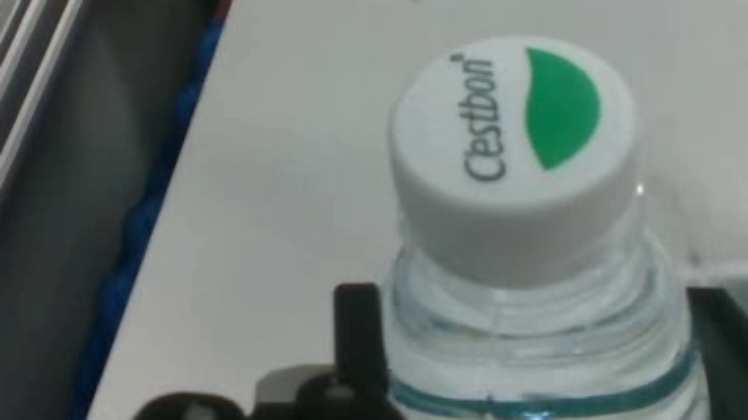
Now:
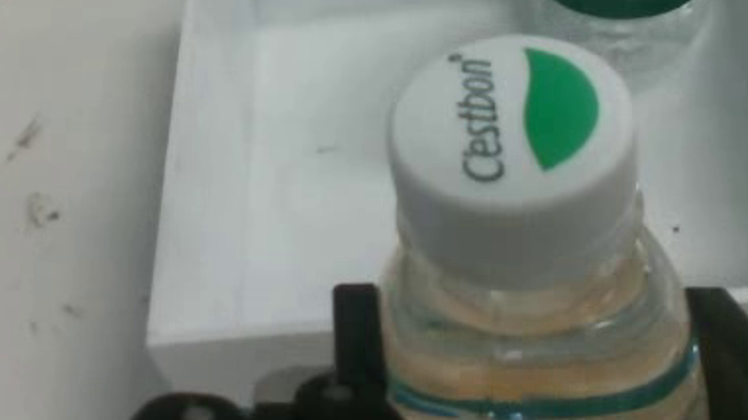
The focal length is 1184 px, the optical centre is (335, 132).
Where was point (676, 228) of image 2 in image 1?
out of view
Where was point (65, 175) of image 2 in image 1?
out of view
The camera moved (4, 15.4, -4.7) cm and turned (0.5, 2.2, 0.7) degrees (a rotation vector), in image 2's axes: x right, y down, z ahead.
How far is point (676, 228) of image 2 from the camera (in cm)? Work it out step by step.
In image 1: out of view, so can't triangulate
Depth by eye ≈ 38.1 cm
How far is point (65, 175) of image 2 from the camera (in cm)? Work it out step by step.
In image 1: out of view, so can't triangulate
Depth by eye ≈ 44.0 cm
